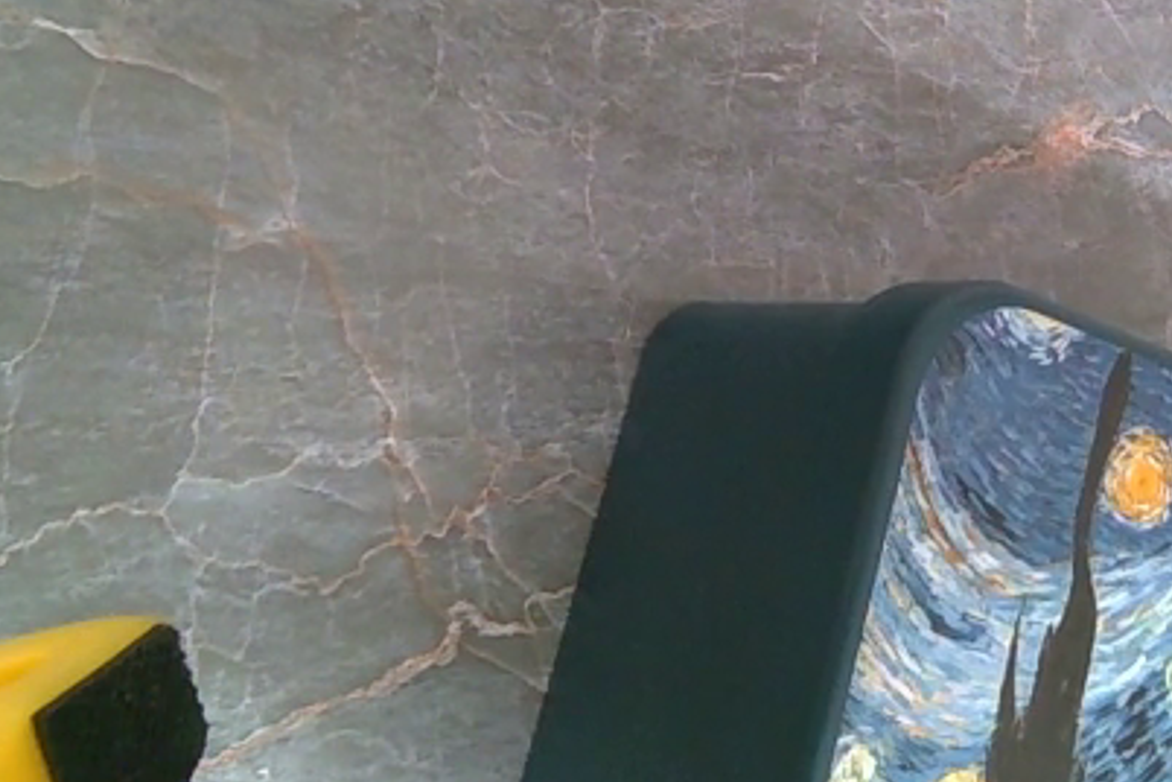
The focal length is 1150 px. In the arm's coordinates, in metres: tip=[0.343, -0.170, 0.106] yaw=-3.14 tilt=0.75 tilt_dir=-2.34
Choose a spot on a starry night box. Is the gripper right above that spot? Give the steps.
Starry night box: at (969, 605)
Where the gripper would land: (427, 513)
Error right in the picture ≈ 0.040 m
Error up in the picture ≈ -0.004 m
Picture right, in the arm's axes = (cos(yaw), sin(yaw)) = (cos(-3.14), sin(-3.14)) = (-1.000, -0.002)
Picture up, in the arm's axes = (-sin(yaw), cos(yaw)) = (0.002, -1.000)
Move = error right × picture right + error up × picture up = 0.040 × (-1.000, -0.002) + (-0.004) × (0.002, -1.000) = (-0.040, 0.004) m
Goal = tip + move = (0.343, -0.170) + (-0.040, 0.004) = (0.303, -0.166) m
Length of the move = √((-0.040)² + 0.004²) = 0.040 m
Lined up (within 0.02 m)? 0.040 ≥ 0.02, so no
